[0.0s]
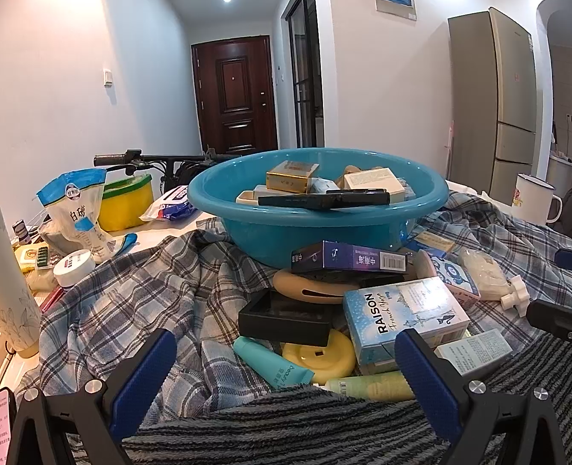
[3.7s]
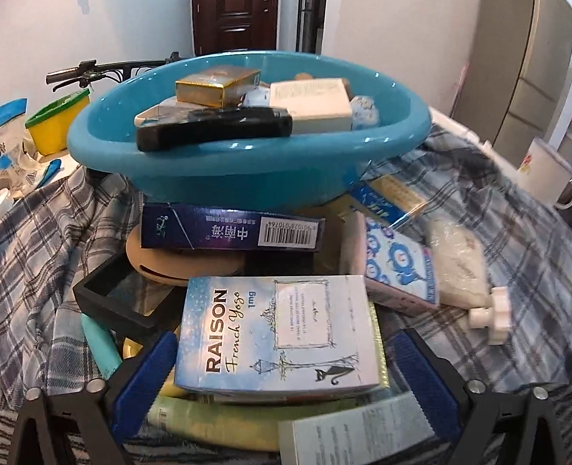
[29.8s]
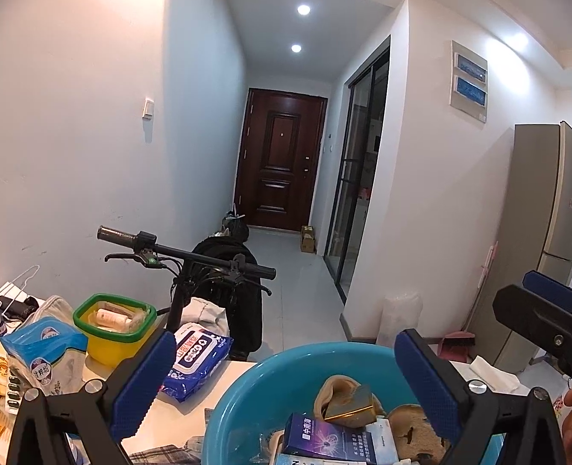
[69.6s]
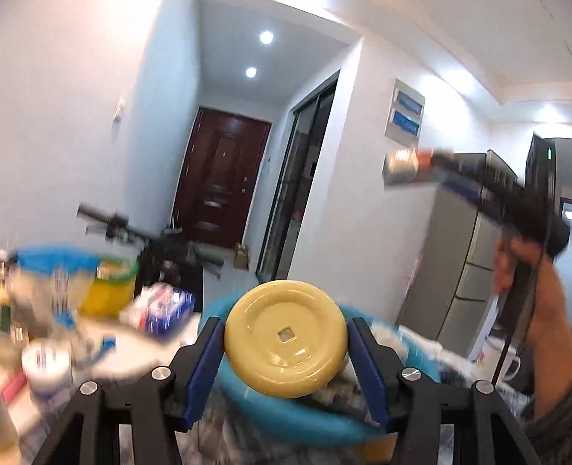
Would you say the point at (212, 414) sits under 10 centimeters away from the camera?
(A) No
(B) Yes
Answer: A
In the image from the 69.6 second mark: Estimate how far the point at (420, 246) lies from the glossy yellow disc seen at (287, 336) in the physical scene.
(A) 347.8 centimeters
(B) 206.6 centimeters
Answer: B
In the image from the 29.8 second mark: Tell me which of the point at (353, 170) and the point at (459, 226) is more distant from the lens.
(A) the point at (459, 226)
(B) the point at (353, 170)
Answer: B
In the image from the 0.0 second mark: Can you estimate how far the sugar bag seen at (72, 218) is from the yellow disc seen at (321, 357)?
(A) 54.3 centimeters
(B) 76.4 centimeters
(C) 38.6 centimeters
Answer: C
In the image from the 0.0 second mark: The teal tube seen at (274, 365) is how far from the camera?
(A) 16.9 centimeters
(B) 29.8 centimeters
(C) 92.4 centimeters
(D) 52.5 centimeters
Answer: A
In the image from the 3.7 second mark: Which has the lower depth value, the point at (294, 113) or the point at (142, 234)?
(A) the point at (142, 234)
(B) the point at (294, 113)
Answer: A
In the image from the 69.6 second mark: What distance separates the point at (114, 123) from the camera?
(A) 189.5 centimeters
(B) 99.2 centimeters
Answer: B
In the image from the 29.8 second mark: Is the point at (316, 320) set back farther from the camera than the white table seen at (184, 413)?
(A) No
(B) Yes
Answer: B
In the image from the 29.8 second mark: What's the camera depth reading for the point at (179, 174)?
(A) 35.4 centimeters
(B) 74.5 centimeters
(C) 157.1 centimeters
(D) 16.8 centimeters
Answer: C
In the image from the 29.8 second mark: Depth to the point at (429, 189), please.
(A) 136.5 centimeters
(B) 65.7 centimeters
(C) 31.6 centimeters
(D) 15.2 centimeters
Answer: A
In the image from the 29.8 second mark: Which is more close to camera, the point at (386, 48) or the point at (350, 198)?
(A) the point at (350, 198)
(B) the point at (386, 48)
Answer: B
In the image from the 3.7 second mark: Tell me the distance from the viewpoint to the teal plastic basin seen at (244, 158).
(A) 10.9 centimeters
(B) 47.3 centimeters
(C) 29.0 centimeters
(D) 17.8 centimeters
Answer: A
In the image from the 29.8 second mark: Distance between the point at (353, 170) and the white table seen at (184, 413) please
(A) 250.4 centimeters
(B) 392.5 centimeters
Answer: A
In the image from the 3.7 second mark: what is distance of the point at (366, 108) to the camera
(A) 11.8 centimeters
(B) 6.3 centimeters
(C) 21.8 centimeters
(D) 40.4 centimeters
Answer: C
